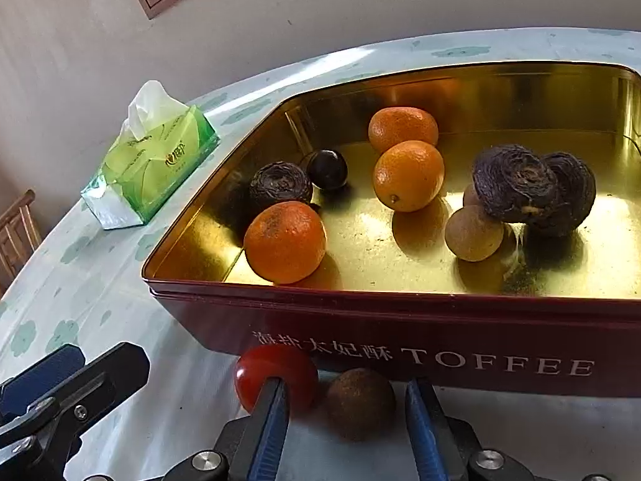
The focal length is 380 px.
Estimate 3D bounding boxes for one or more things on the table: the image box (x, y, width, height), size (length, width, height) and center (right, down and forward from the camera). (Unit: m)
brown round fruit: [321, 368, 75, 73]; [0.022, 0.019, 0.020]; [0.014, 0.056, 0.117] m

